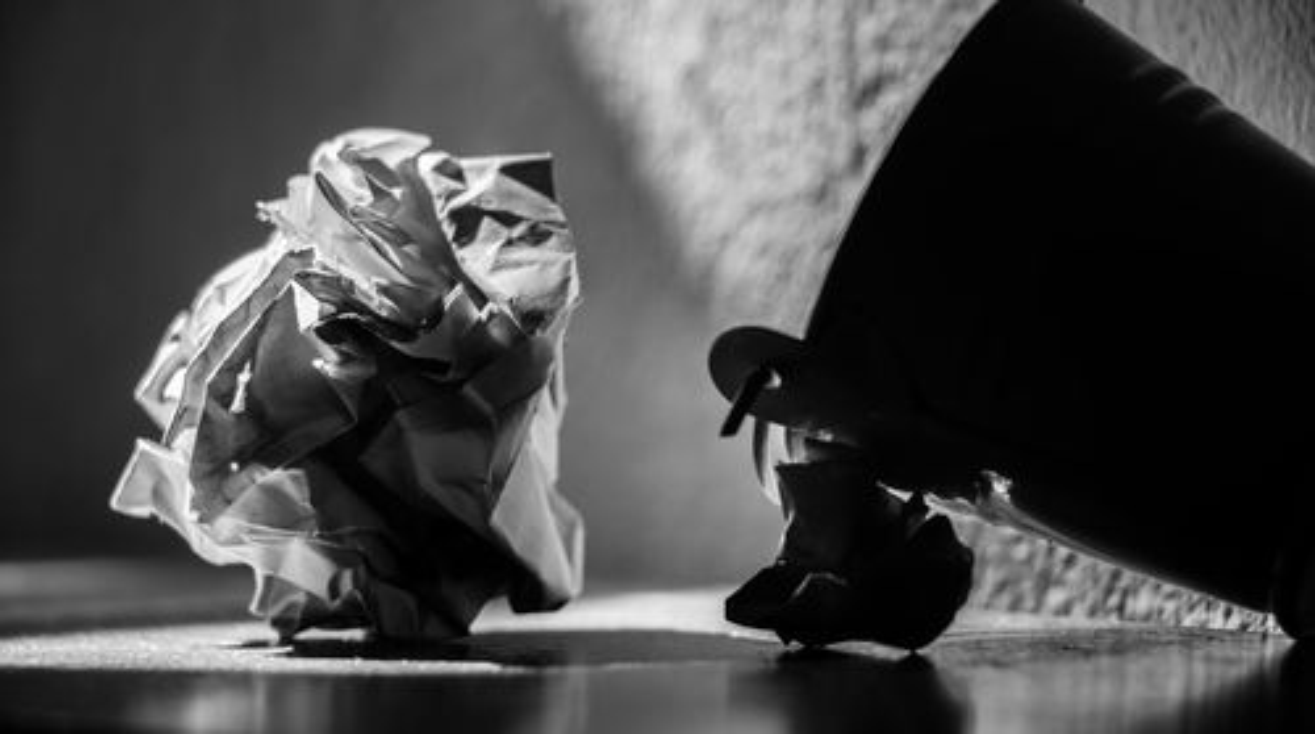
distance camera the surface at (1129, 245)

Around 33.3 cm.

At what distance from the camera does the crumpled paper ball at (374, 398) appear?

Around 36.8 cm.

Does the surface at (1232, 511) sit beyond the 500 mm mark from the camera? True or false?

False.

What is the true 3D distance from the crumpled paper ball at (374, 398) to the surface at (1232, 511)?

Around 13.1 cm.

